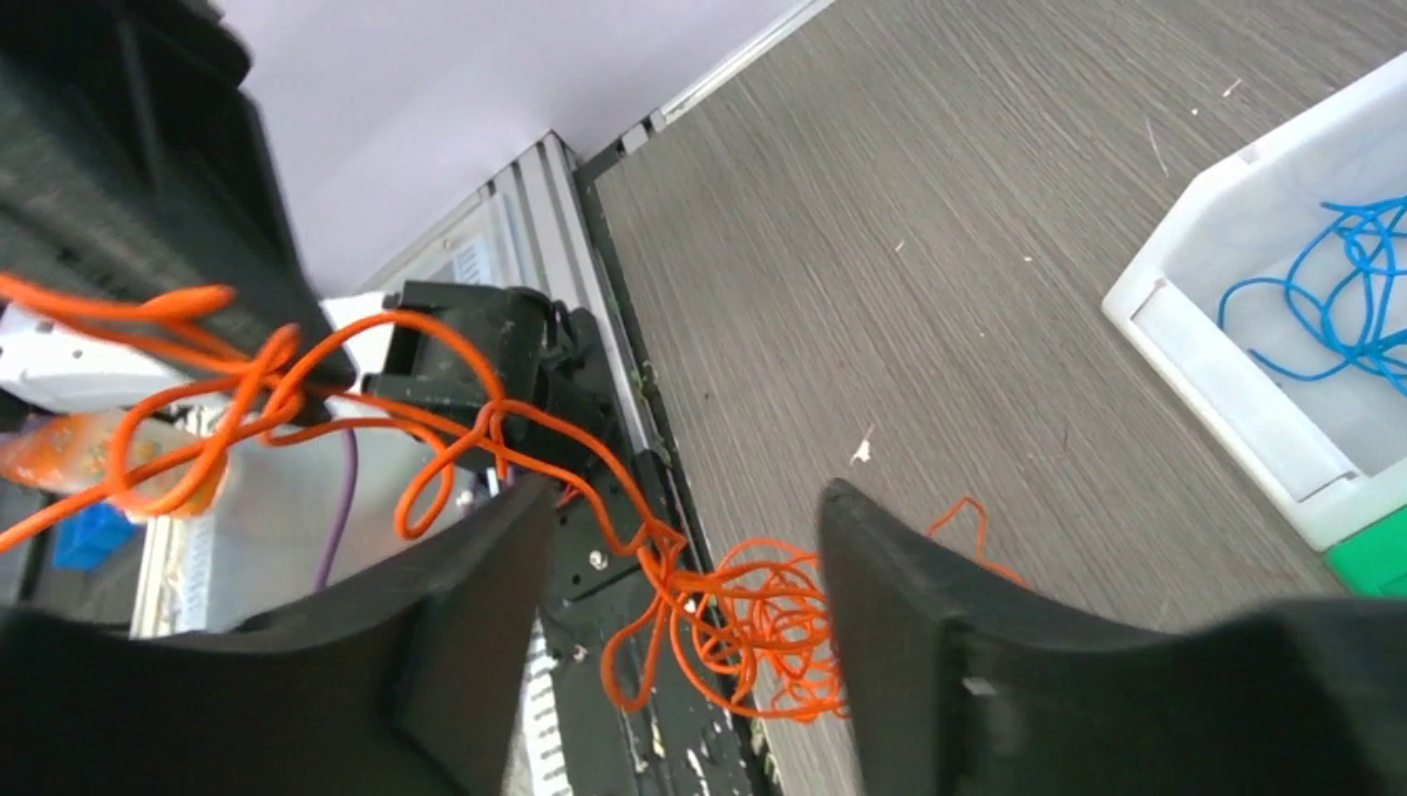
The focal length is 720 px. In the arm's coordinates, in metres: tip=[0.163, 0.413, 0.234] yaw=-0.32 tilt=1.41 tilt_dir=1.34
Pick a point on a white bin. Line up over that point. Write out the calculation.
White bin: pixel (1311, 435)
Where the gripper would land: (930, 656)
Gap right in the picture ≈ 0.147 m
Gap up in the picture ≈ 0.050 m
Picture right, in the arm's axes = (cos(yaw), sin(yaw)) = (cos(-0.32), sin(-0.32)) = (0.949, -0.315)
Picture up, in the arm's axes = (-sin(yaw), cos(yaw)) = (0.315, 0.949)
Move = gap right × picture right + gap up × picture up = 0.147 × (0.949, -0.315) + 0.050 × (0.315, 0.949) = (0.155, 0.001) m
Goal = tip + move = (0.163, 0.413) + (0.155, 0.001) = (0.318, 0.414) m
Length of the move = √(0.155² + 0.001²) = 0.155 m
Lined up to begin with (within 0.02 m)? 0.155 ≥ 0.02, so no
